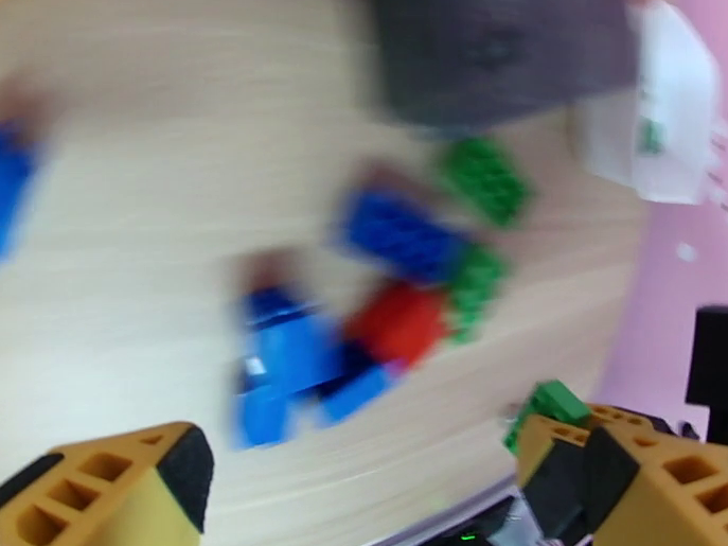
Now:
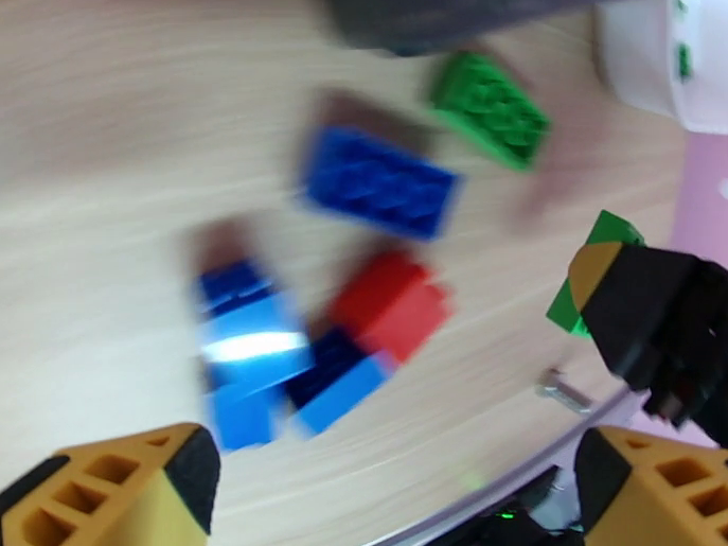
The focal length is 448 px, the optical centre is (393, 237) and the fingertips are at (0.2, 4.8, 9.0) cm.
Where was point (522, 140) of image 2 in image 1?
[505, 204]
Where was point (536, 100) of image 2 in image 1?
[518, 171]
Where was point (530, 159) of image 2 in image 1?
[510, 220]
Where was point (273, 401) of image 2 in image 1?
[296, 403]
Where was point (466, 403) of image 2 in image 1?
[442, 425]
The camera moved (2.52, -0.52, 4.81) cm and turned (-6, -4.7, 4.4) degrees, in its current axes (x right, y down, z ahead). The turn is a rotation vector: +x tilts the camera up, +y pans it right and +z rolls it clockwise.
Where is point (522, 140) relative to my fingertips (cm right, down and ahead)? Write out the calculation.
Same point in image 1: (505, 204)
Lens distortion: too large to triangulate
Depth by eye ≈ 21.2 cm
Right of the camera ≈ 6.5 cm
Down from the camera ≈ -4.8 cm
Offset = (right, down, depth) - fingertips = (6.5, -4.8, 21.2) - (0.2, 4.8, 9.0) = (6.3, -9.6, 12.2) cm
Would closing now pinch that exact spot? no
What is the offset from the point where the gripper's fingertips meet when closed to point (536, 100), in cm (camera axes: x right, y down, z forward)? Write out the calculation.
Same point in image 1: (518, 171)
Lens distortion: too large to triangulate
Depth by eye ≈ 23.8 cm
Right of the camera ≈ 8.2 cm
Down from the camera ≈ -7.9 cm
Offset = (right, down, depth) - fingertips = (8.2, -7.9, 23.8) - (0.2, 4.8, 9.0) = (8.0, -12.7, 14.8) cm
Would closing now pinch that exact spot? no
